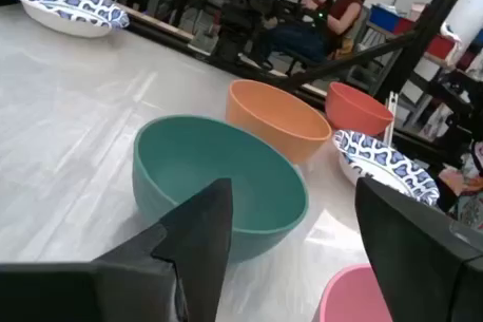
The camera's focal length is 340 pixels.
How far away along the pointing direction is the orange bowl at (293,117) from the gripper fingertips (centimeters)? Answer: 42.1cm.
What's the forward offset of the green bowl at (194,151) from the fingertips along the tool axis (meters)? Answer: 0.241m.
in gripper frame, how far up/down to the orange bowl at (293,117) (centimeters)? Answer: Down 10.5cm.
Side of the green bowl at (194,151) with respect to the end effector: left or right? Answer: Left.
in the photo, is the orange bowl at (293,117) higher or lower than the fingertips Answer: Higher.
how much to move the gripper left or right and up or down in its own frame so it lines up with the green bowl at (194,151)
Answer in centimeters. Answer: Left 8.4cm, then down 8.7cm.
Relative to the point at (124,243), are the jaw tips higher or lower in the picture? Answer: Higher.
